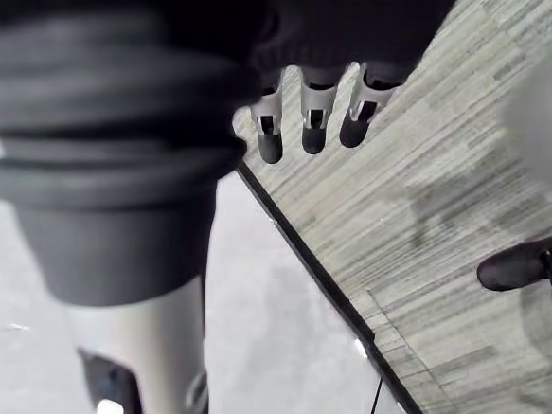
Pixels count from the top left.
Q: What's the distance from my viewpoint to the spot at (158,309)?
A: 64 millimetres
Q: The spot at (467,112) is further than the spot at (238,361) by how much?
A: 133 millimetres
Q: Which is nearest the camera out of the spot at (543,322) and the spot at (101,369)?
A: The spot at (101,369)
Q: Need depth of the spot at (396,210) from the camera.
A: 656 millimetres
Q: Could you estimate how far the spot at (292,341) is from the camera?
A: 540 millimetres
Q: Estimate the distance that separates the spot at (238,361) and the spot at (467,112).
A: 620 millimetres
